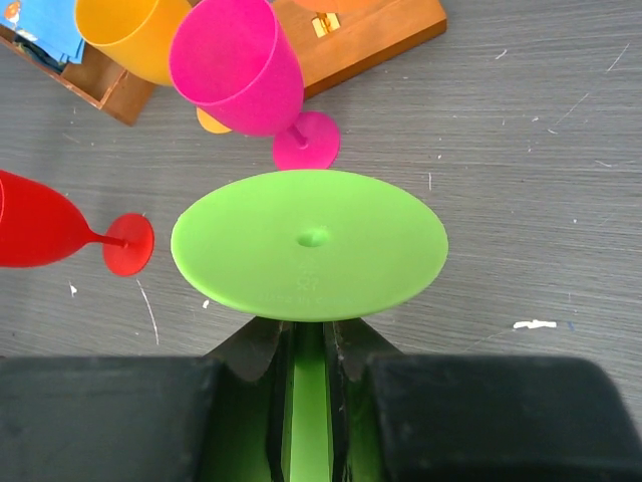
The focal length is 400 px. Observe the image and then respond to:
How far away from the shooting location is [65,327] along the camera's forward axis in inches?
18.44

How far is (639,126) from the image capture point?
319 mm

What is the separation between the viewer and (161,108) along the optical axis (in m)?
0.481

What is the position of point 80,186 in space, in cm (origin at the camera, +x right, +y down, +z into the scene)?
(-30.1, -7.6, 50.0)

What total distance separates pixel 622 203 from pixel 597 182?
2.5cm

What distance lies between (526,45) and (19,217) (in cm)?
45.8

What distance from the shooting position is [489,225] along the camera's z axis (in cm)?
34.2

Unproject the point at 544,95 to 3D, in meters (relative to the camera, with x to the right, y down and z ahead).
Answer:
(0.203, -0.133, 0.346)

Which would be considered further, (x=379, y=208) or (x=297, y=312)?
(x=379, y=208)

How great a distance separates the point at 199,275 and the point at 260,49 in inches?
10.62

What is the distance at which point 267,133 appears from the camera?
0.307 meters

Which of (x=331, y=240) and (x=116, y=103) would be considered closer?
(x=331, y=240)

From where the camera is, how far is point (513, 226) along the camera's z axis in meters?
0.335

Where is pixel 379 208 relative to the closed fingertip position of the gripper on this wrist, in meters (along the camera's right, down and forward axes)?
(0.022, -0.029, -0.029)

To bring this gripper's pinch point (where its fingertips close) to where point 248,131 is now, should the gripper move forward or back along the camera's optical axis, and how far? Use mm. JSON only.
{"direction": "forward", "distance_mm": 147}

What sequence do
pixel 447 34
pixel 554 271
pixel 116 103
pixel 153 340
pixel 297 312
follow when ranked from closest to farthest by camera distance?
pixel 297 312 < pixel 554 271 < pixel 447 34 < pixel 153 340 < pixel 116 103

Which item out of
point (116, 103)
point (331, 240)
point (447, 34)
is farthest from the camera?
point (116, 103)

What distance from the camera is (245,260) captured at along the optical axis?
99 millimetres

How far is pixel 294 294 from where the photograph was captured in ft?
0.296

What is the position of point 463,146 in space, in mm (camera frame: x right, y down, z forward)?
(136, -91, 360)

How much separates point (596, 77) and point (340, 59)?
0.747 feet

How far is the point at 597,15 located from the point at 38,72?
68.9 cm

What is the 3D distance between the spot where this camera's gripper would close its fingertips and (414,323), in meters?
0.222

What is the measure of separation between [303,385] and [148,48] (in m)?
0.298

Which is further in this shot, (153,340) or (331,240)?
(153,340)

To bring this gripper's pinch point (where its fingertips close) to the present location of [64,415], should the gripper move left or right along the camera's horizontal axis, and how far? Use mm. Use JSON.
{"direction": "left", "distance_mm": 18}

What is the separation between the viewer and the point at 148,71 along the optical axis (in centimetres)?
32.8
